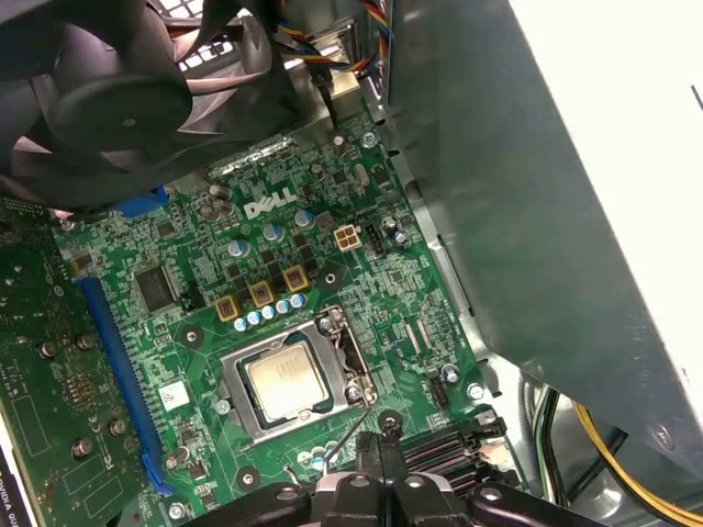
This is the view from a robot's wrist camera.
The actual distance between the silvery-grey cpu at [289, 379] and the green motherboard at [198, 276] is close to 6.9 centimeters.
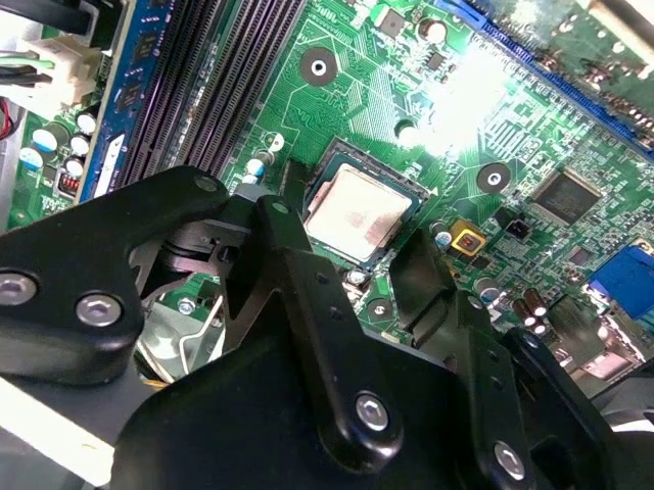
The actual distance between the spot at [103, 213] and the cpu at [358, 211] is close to 9.0 centimeters.
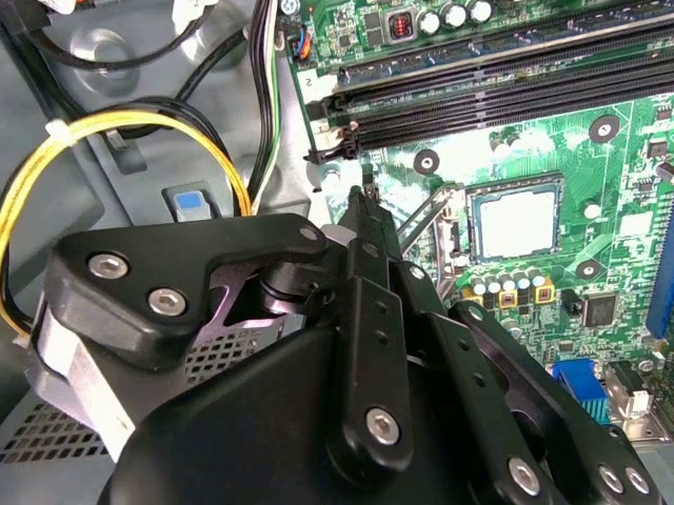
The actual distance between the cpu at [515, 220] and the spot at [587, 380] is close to 11.6 centimeters.
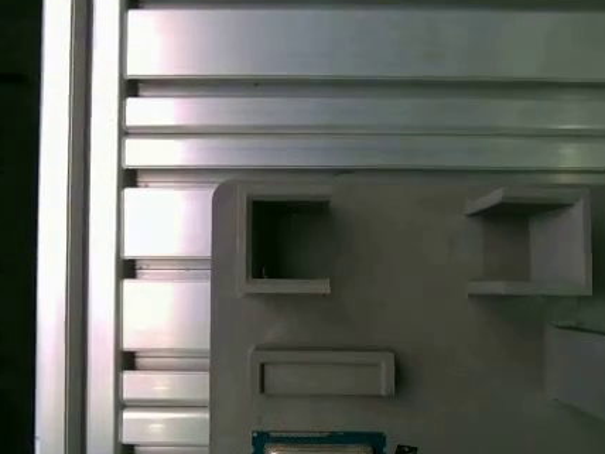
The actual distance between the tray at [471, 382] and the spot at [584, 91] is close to 13.9 centimeters.
